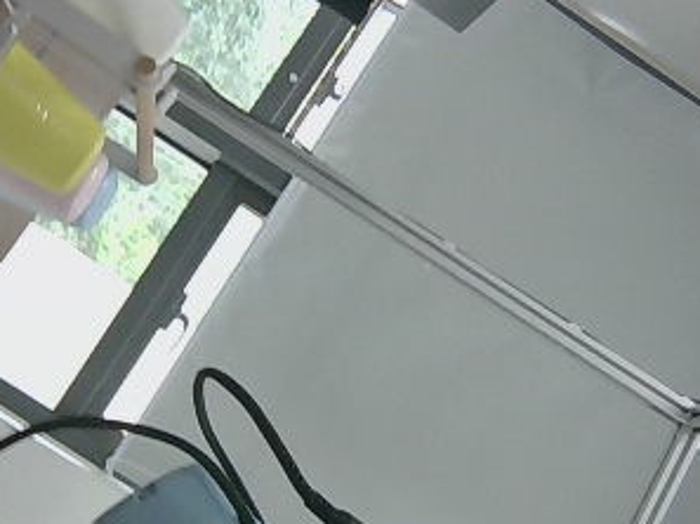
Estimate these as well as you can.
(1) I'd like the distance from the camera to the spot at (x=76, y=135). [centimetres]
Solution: 72.0 centimetres
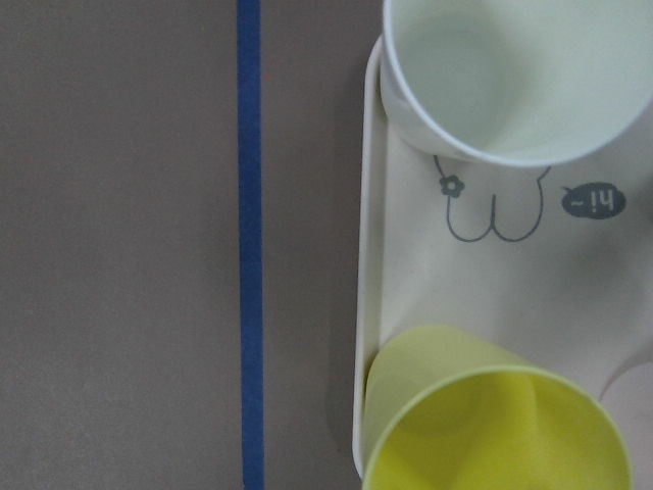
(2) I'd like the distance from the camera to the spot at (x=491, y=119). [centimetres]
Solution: 20.0 centimetres
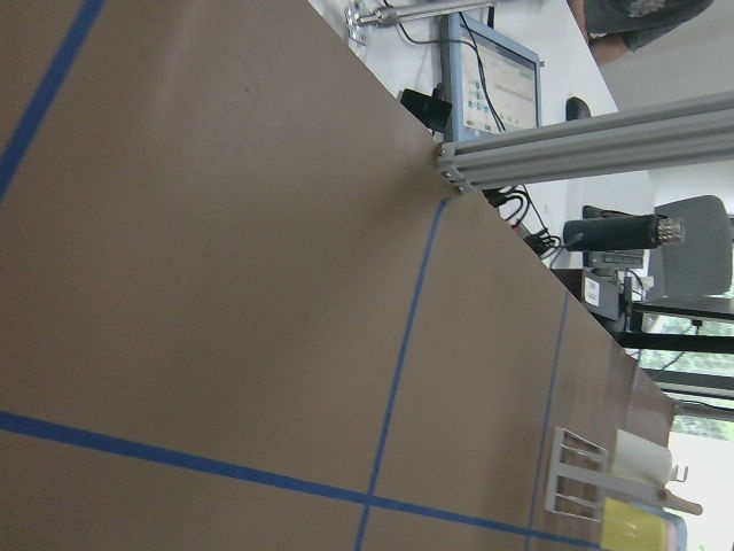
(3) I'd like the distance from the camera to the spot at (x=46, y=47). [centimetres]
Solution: 32.6 centimetres
